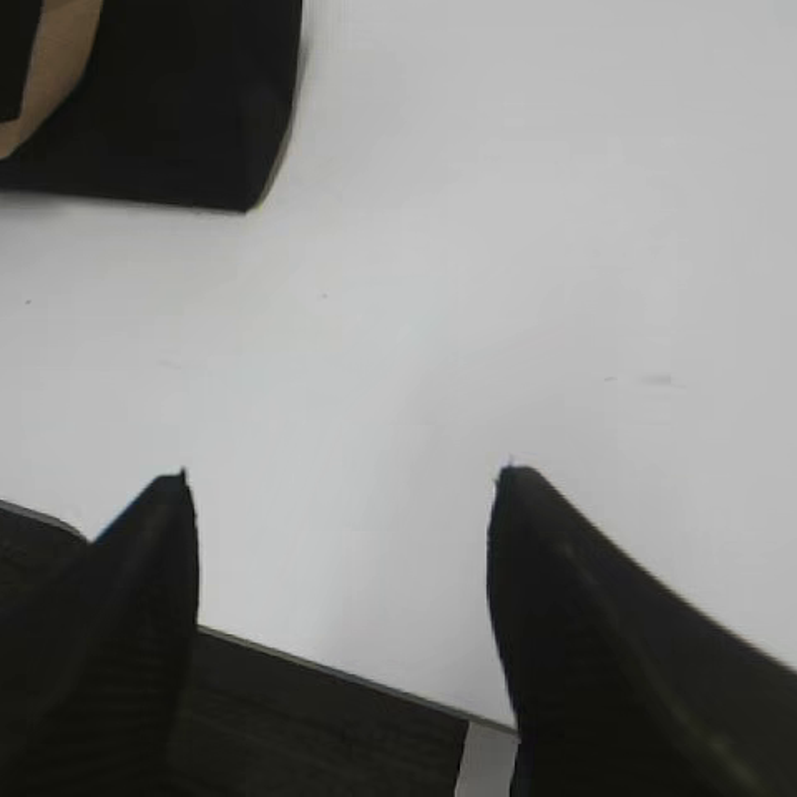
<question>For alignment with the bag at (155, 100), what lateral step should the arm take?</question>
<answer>Left by 0.087 m.</answer>
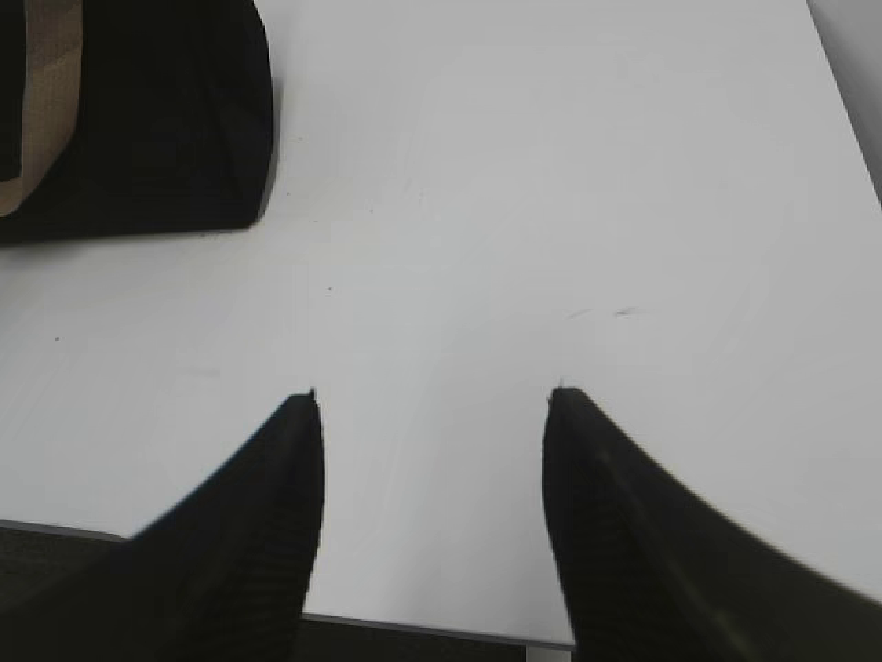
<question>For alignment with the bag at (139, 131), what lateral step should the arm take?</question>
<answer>Left by 0.154 m.</answer>
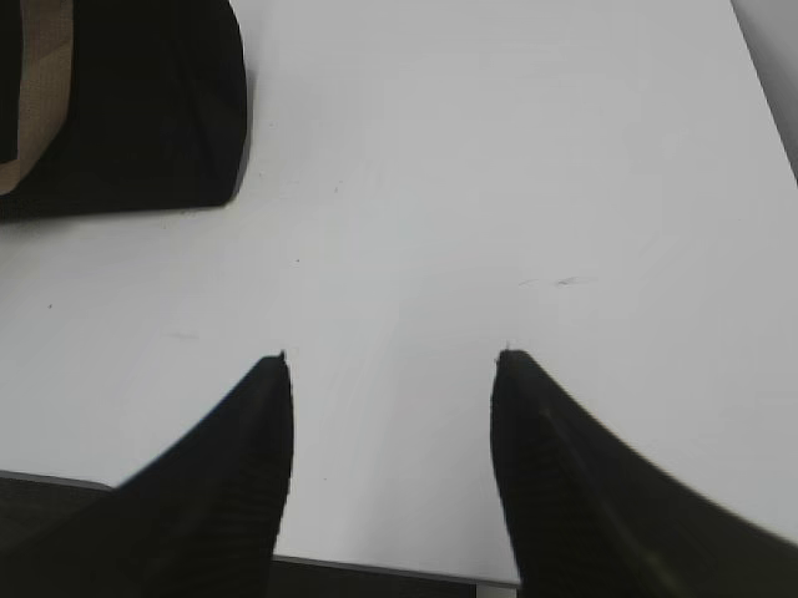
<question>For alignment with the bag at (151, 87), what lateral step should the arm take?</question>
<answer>Left by 0.135 m.</answer>
